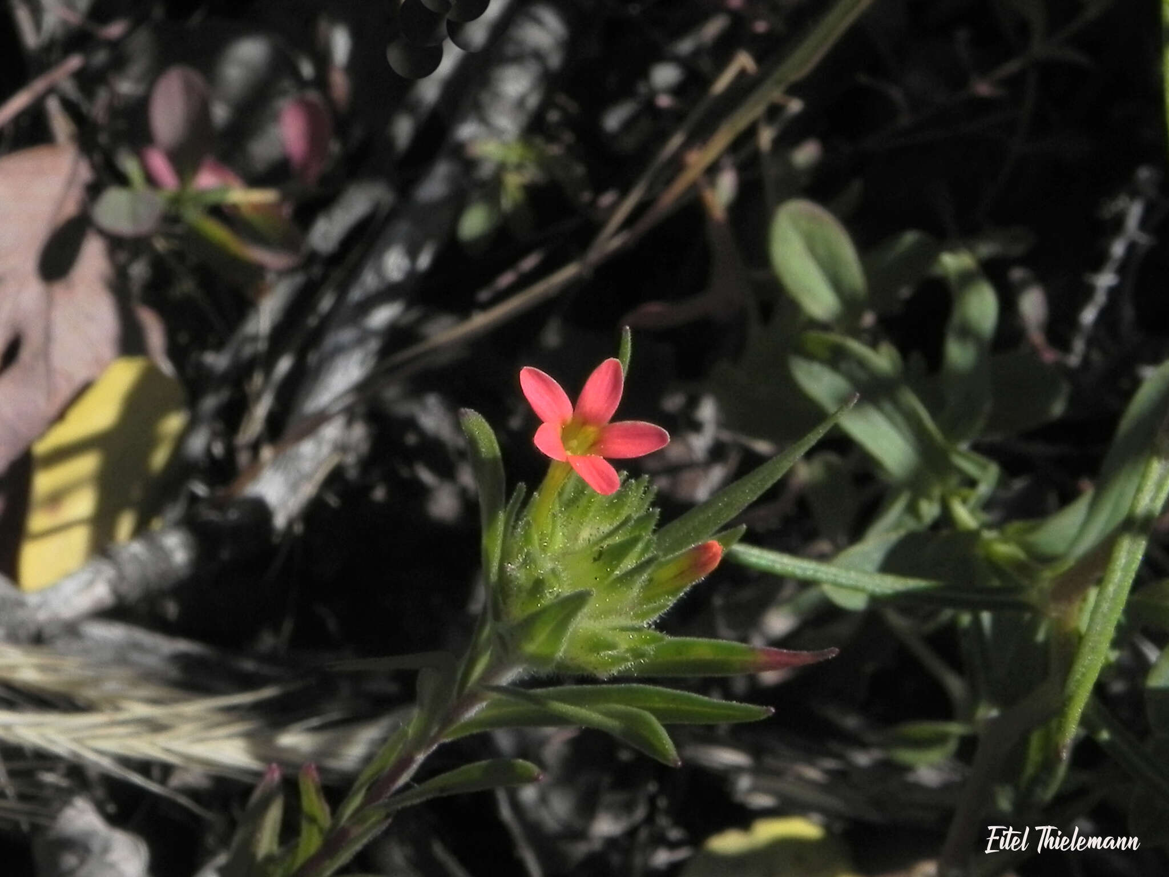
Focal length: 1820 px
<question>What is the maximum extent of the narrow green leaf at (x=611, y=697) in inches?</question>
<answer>1.0 inches</answer>
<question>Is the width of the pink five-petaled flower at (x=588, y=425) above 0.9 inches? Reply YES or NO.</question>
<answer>NO</answer>
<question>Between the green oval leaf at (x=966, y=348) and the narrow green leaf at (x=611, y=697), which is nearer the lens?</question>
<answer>The narrow green leaf</answer>
